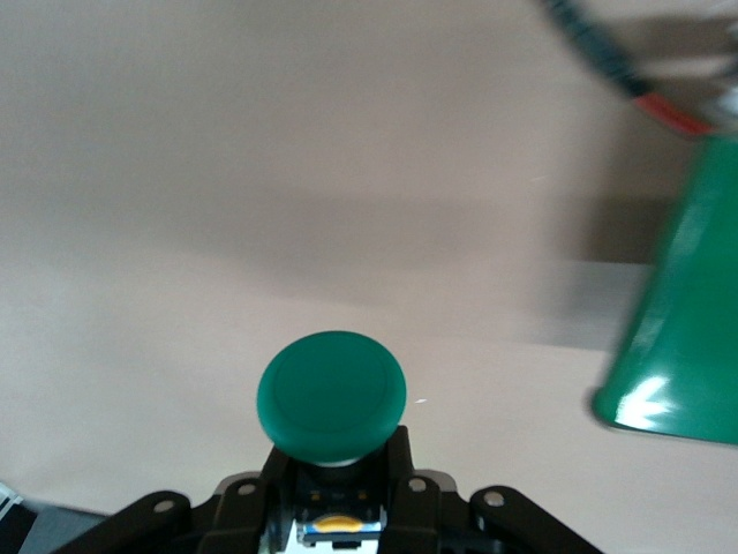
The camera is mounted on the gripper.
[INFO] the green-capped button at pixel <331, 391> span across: 4.1 cm
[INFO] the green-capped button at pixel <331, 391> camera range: 12.2 cm
